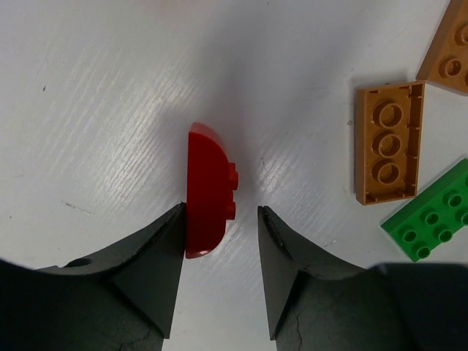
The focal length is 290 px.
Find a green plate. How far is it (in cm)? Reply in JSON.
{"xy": [432, 215], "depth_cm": 17.1}
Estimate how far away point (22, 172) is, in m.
0.152
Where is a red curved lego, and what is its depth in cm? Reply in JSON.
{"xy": [209, 191], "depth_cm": 13.1}
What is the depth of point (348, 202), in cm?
17.3
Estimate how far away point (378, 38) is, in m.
0.144
